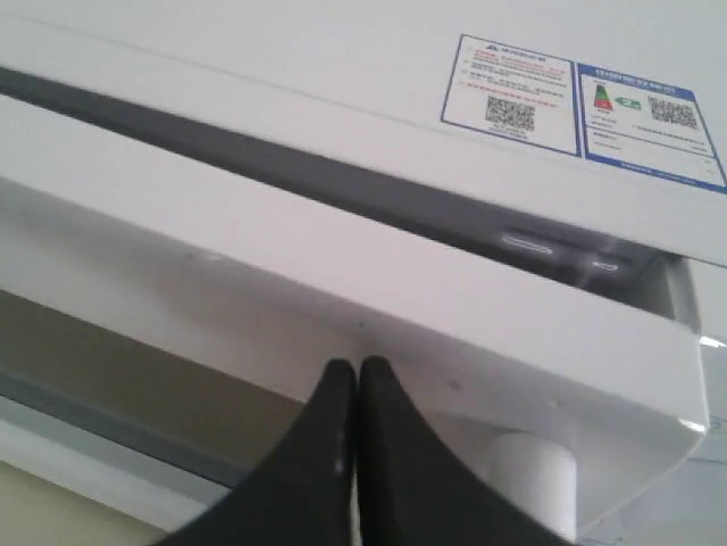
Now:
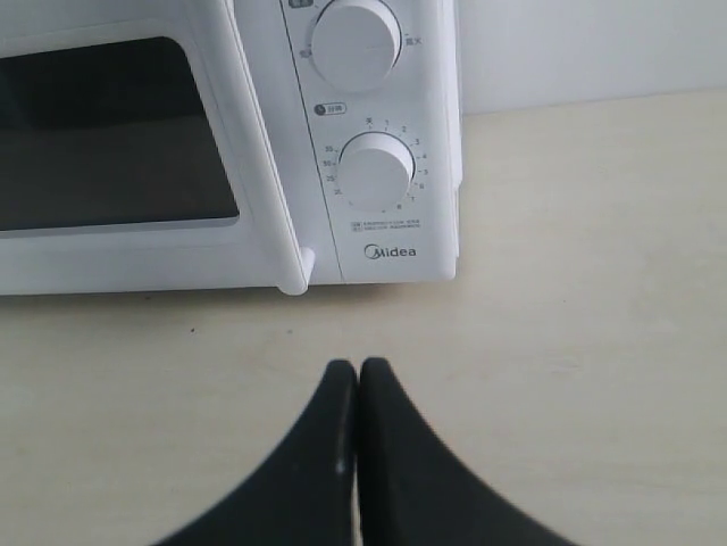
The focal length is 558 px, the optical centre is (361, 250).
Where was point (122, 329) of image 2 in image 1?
out of view
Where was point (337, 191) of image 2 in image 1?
out of view
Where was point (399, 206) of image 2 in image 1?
out of view
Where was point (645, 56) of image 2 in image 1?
out of view
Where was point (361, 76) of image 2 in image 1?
out of view
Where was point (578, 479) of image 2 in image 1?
out of view
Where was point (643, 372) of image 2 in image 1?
out of view
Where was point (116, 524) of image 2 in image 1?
out of view
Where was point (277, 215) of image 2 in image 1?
out of view
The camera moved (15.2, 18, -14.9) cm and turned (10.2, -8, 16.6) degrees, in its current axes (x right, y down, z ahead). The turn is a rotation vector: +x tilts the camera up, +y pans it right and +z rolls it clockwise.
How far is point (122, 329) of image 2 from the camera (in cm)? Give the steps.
Same point in image 1: out of view, so can't triangulate
Estimated depth: about 42.3 cm
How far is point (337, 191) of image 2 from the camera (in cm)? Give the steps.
Same point in image 1: out of view, so can't triangulate
Estimated depth: about 35.0 cm
